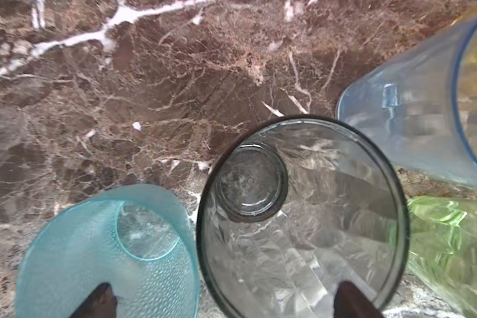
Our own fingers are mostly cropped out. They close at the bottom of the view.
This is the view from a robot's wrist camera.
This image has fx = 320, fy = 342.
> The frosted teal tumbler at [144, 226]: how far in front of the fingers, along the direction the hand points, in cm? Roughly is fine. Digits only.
13
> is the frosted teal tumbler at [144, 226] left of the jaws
yes
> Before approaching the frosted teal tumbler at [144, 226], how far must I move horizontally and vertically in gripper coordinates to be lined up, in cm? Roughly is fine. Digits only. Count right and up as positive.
[-6, -10]
